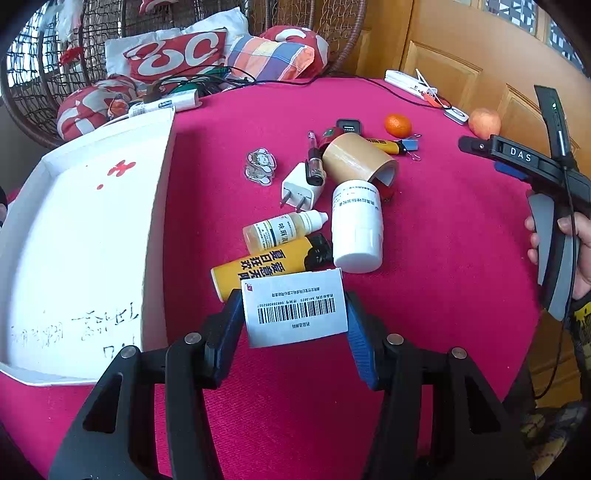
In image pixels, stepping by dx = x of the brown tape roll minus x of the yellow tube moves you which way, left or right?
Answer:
right
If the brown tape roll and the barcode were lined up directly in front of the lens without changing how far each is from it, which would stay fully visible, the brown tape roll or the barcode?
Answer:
the barcode
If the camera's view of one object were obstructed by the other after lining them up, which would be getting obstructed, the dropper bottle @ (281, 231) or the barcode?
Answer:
the dropper bottle
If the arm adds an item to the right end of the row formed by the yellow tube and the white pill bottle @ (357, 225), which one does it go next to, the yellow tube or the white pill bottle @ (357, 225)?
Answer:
the white pill bottle
